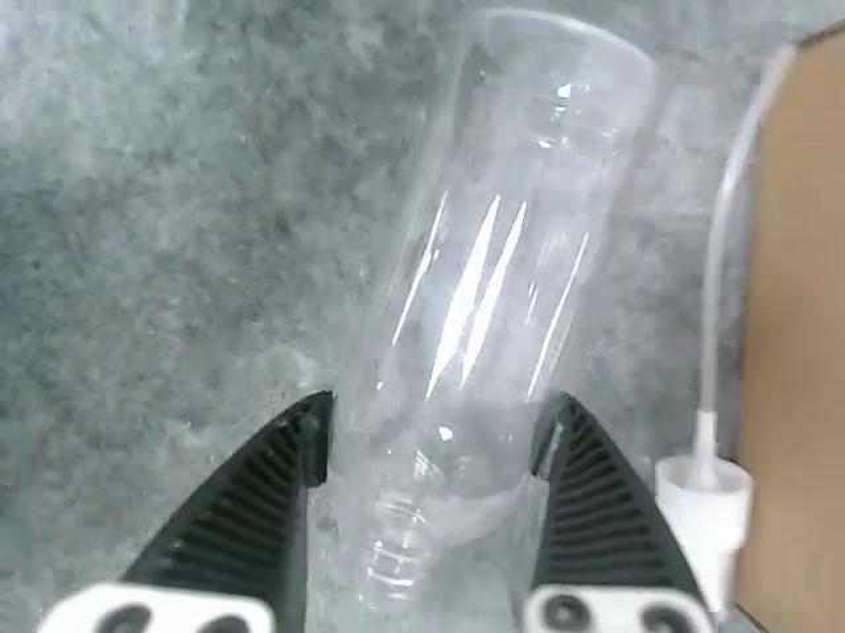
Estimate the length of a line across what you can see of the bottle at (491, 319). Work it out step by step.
Actual size: about 5.2 cm
Edges: (382, 283), (569, 345)
Size in pixels = sqrt((569 - 382)^2 + (345 - 283)^2) = 197 px
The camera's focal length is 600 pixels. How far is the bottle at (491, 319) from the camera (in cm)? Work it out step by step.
Distance from the camera = focal length * actual size / size in pixels = 600 * 5.2 / 197 = 15.8 cm
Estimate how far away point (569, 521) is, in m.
0.096
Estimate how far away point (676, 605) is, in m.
0.074
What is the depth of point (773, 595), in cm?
15.3
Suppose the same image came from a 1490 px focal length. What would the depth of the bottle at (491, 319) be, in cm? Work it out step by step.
Distance from the camera = focal length * actual size / size in pixels = 1490 * 5.2 / 197 = 39.3 cm
